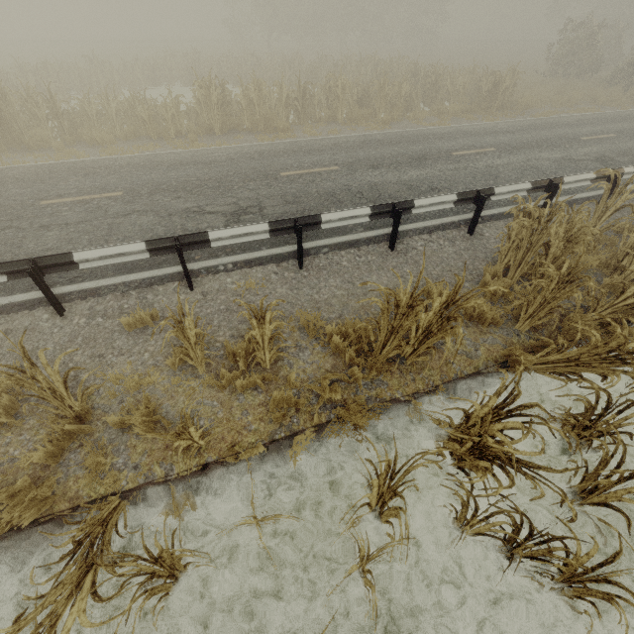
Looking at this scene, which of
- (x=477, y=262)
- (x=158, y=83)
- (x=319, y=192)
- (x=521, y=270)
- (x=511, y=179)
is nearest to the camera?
(x=521, y=270)

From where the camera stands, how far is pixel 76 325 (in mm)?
4992

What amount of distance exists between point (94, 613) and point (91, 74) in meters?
25.2

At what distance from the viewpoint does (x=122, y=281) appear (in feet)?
18.3

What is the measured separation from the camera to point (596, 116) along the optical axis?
1502cm

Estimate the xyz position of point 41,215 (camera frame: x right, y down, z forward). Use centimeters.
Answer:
(-613, -226, 705)

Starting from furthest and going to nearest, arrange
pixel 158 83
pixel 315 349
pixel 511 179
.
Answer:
pixel 158 83 > pixel 511 179 > pixel 315 349

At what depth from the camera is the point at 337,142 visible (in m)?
11.5

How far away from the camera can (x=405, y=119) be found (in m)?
15.1

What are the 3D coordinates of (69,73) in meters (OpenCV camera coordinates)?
(-14.29, -14.06, 18.33)

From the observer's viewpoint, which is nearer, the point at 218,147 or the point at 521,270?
the point at 521,270

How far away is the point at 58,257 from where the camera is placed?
4809 mm

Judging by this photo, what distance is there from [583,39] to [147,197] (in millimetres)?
30507

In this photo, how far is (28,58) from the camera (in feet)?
97.6

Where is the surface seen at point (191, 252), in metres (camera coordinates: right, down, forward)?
(-2.46, -1.27, 6.21)

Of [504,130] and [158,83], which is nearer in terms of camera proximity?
[504,130]

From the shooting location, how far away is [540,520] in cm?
382

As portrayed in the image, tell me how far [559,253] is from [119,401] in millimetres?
6878

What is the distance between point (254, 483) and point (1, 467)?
8.95 feet

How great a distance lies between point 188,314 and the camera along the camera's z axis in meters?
3.78

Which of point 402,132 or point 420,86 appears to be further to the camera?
point 420,86

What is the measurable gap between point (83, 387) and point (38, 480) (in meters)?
1.14

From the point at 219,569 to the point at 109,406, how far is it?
2296 mm
